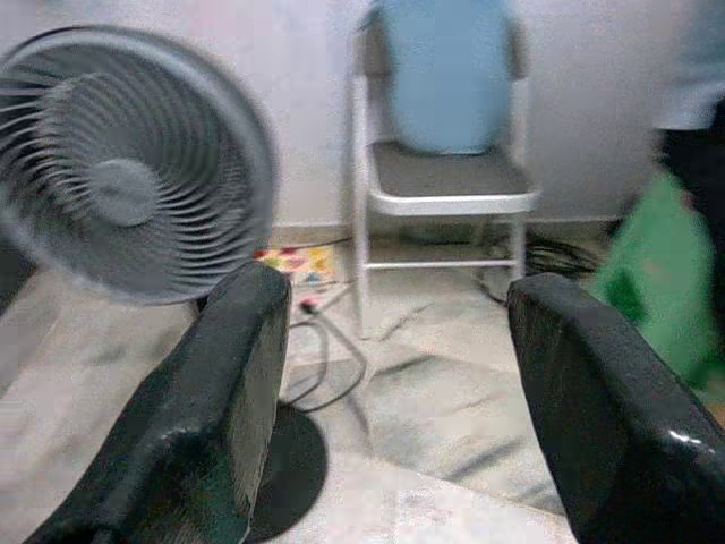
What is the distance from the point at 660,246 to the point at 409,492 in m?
0.631

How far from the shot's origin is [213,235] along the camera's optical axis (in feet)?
1.457

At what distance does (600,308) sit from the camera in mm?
77

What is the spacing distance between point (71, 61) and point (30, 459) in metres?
0.881

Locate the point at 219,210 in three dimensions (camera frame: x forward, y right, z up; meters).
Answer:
(0.433, -0.131, 0.055)

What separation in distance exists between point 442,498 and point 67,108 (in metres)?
0.839

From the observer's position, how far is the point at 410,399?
1.030 meters

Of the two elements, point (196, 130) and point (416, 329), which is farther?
point (416, 329)

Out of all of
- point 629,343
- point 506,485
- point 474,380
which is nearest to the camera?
point 629,343

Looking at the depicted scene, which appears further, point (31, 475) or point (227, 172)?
point (31, 475)

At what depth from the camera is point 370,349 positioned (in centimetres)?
114.2

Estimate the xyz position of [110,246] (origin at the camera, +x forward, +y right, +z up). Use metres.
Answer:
(0.449, -0.242, 0.022)

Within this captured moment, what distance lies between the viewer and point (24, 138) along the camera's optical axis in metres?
0.398

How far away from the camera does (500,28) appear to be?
3.373 feet

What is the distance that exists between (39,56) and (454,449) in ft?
2.956

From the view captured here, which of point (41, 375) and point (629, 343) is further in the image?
point (41, 375)

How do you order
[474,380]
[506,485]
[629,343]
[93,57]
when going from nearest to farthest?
1. [629,343]
2. [93,57]
3. [506,485]
4. [474,380]

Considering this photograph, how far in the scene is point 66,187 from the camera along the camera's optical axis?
420 mm

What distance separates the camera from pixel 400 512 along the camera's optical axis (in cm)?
84.5

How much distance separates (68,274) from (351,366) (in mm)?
733

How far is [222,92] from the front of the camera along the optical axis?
0.385 m

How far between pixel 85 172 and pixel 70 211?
0.045 meters

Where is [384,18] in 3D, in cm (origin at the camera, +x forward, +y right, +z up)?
(103.8, 5.7, 56.5)
